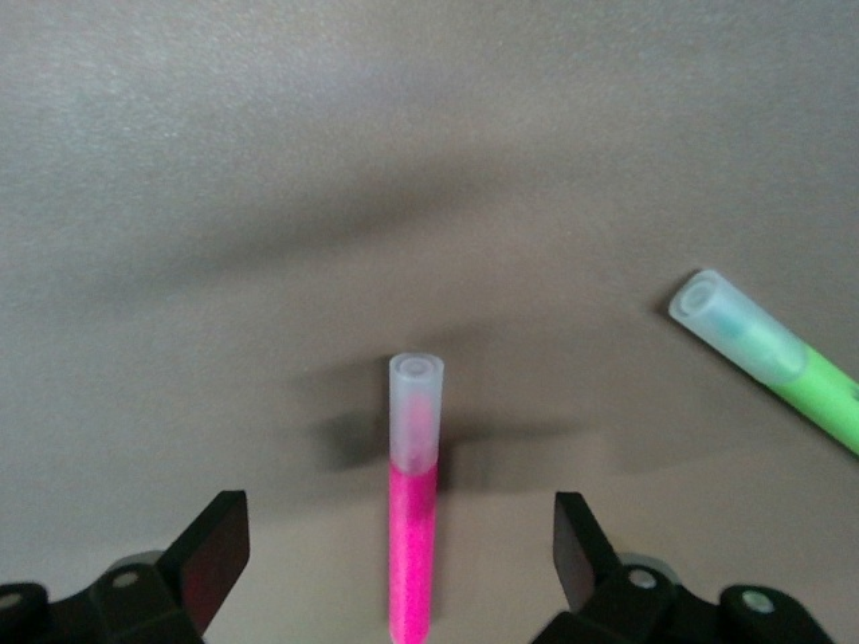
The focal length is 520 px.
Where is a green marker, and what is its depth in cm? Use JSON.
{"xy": [708, 305], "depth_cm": 13.4}
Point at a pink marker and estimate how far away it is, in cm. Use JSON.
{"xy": [416, 372], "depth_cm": 14.9}
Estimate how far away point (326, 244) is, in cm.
14.0
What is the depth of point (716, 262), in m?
0.136
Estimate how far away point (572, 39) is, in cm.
11.4
